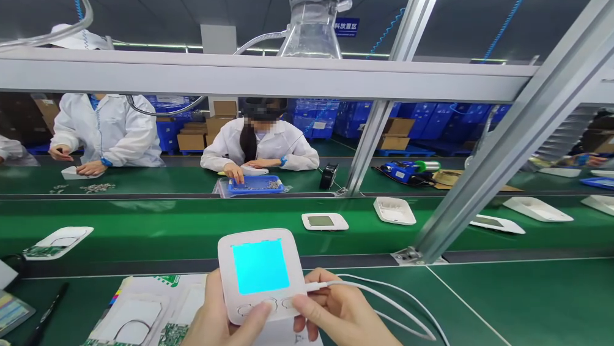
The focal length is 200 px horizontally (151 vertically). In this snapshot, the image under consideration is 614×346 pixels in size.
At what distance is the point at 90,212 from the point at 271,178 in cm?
136.3

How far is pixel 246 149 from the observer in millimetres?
955

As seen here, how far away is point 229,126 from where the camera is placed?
904 millimetres

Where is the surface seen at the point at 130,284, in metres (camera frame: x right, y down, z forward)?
(-0.343, 0.292, 0.311)

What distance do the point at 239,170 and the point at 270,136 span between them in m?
0.33

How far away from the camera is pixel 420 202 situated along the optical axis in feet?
3.80

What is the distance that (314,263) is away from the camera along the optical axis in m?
0.49

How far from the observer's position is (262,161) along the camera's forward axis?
96.3 cm

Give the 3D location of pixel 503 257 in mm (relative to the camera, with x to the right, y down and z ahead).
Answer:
(469, 278, 615)

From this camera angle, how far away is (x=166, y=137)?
287.7 centimetres

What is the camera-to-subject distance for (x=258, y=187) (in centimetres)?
77.6

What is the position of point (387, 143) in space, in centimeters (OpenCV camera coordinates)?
(148.4, -77.0, 430.8)

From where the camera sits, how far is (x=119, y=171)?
0.85 m

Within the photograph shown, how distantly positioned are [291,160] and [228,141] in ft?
1.12

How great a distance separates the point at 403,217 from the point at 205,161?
83.3 centimetres

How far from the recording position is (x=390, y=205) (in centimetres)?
79.2
